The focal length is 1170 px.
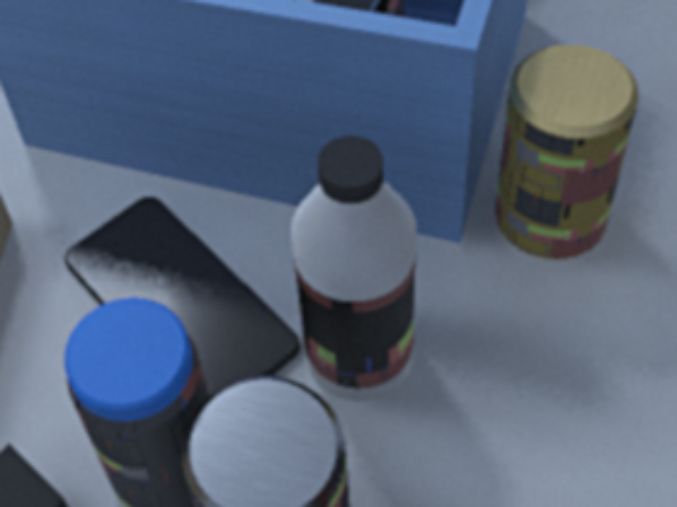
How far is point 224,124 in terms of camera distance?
2.270 feet

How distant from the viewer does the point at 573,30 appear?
0.817 metres

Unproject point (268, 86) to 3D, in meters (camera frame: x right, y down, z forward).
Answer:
(-0.040, -0.094, 0.650)

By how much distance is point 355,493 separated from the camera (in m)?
0.636

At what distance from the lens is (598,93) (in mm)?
625

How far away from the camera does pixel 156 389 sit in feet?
1.722

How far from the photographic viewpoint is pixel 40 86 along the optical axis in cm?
71.4

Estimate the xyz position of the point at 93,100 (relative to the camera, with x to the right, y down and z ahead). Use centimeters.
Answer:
(-15.2, -9.5, 71.1)

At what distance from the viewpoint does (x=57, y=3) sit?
2.109 feet

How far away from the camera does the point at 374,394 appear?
661 millimetres

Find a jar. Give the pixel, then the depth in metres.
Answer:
(137,401), 0.522 metres

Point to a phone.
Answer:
(190, 287)
